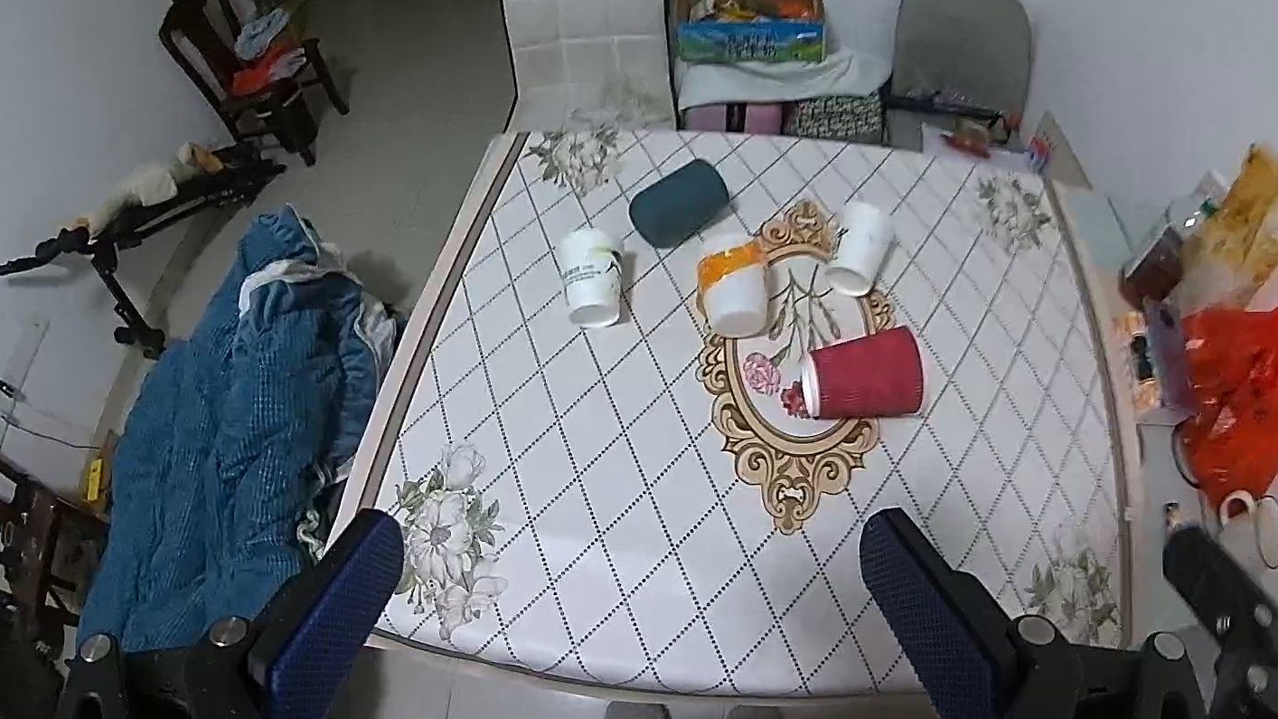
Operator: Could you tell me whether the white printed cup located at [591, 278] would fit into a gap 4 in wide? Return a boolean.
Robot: true
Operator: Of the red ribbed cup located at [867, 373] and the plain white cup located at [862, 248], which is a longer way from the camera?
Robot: the plain white cup
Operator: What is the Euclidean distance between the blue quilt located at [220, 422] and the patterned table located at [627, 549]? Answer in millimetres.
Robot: 917 mm
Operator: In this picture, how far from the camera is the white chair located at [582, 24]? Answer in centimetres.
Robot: 120.1 cm
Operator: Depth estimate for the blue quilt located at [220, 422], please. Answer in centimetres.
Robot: 88.6 cm
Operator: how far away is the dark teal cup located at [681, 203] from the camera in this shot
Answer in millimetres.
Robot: 609 mm
